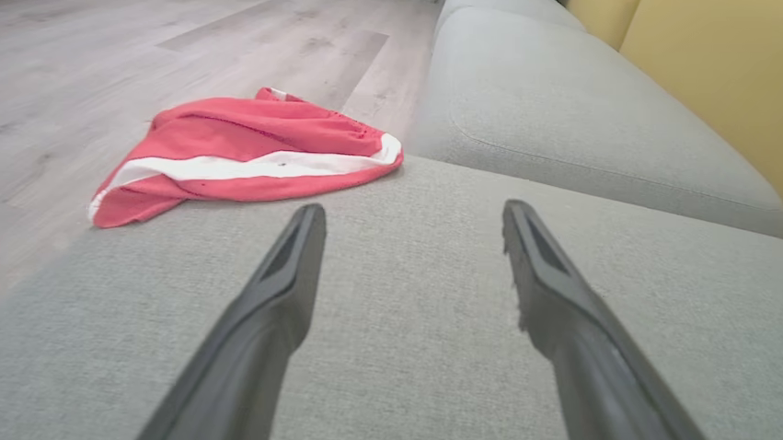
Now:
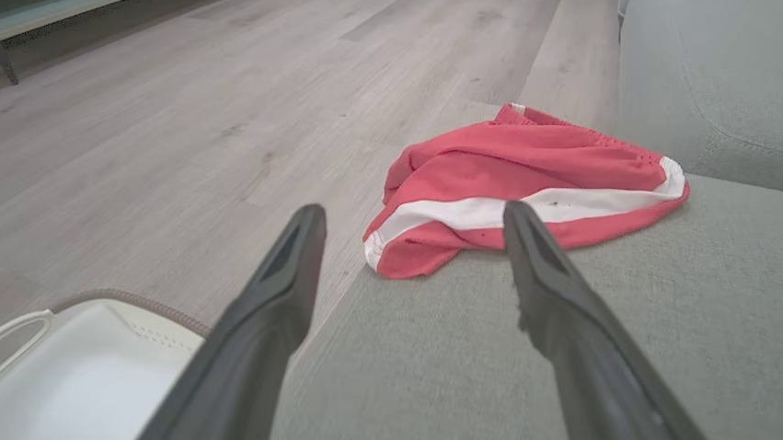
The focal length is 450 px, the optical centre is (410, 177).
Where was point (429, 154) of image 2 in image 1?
[168, 118]
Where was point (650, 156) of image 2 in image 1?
[374, 132]
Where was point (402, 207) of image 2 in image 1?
[130, 163]
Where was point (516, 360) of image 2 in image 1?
[201, 279]
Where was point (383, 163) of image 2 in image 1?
hidden
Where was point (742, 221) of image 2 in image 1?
[441, 184]
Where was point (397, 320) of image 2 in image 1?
[95, 257]
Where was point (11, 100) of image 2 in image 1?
out of view
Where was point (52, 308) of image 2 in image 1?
out of view
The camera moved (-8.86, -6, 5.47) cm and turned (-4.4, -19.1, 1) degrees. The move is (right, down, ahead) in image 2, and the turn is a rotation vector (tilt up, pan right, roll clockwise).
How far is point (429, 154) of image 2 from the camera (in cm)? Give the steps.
Same point in image 1: (168, 118)
Lens distortion: small
Without the rotation = (168, 118) rotated by (4.4, 19.1, -1) degrees = (335, 93)
Shift in x = 335 − 429 = -94 px
Pixels from centre = 335 − 410 = -75 px
Depth = (focal length × move right − pixels from centre × move ahead) / shift = (450 × (-8.86) − (-75) × 5.47) / (-94) = (-3987 − (-410.25)) / (-94) = -3576.75 / (-94) = 38.1 cm
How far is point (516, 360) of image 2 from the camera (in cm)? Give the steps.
Same point in image 1: (201, 279)
Lens distortion: small
Without the rotation = (201, 279) rotated by (4.4, 19.1, -1) degrees = (367, 238)
Shift in x = 367 − 516 = -149 px
Pixels from centre = 367 − 410 = -43 px
Depth = (focal length × move right − pixels from centre × move ahead) / shift = (450 × (-8.86) − (-43) × 5.47) / (-149) = (-3987 − (-235.21)) / (-149) = -3751.79 / (-149) = 25.2 cm
